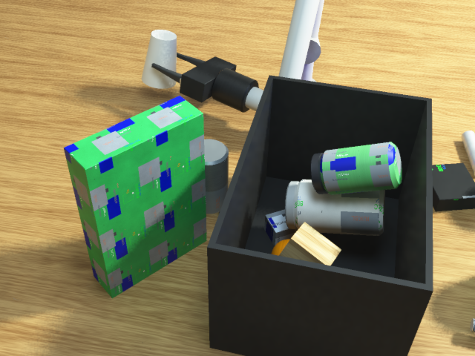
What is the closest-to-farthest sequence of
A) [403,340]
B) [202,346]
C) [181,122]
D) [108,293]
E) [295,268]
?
[295,268] < [403,340] < [181,122] < [202,346] < [108,293]

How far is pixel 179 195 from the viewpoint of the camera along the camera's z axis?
88.2cm

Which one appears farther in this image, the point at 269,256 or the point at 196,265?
the point at 196,265

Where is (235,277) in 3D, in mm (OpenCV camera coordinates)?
(-2, 122, 727)

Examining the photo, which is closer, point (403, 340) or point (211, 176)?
point (403, 340)

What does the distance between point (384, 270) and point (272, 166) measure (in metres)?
0.28

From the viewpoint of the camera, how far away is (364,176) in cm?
83.1

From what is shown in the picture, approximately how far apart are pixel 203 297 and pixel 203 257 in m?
0.08

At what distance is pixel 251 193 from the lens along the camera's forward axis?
3.129 feet

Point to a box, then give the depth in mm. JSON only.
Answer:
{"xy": [453, 188], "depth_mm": 1059}

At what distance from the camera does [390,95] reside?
0.94 m

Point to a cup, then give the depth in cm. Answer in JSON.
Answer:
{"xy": [162, 58], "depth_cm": 121.0}

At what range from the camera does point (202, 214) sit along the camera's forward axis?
947 mm

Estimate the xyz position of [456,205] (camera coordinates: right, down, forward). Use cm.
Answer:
(38.7, 4.8, 105.2)

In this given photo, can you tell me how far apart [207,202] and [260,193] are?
0.359 feet

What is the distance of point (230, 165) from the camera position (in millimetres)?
1139

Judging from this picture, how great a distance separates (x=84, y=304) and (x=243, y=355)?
0.830 feet

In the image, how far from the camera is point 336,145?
1.03 m

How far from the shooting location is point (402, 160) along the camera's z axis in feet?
3.33
